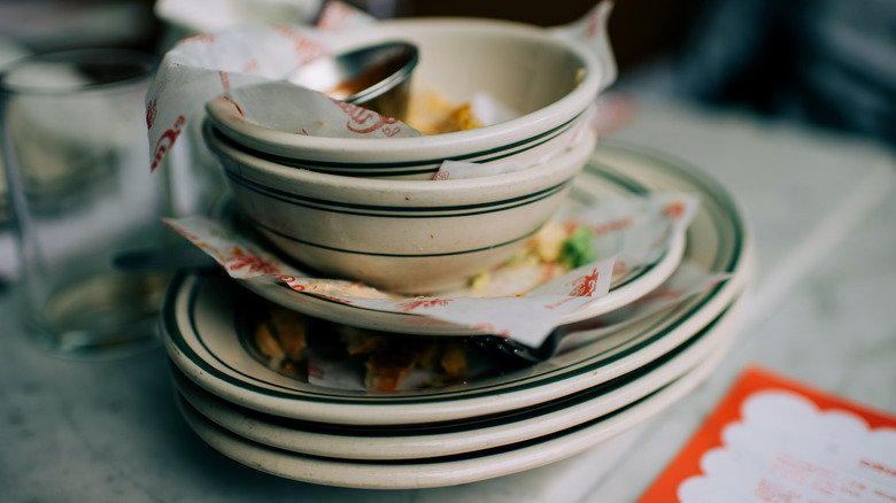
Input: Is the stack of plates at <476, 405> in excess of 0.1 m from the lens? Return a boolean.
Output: True
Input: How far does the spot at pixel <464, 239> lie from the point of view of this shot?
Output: It's about 36.0 cm away.
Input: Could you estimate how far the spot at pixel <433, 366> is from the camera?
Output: 38.0 cm.
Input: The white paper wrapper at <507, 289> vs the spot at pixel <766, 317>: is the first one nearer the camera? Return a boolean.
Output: True
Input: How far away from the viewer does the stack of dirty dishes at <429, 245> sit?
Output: 35.7 cm from the camera.
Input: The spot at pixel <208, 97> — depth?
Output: About 35.4 cm.
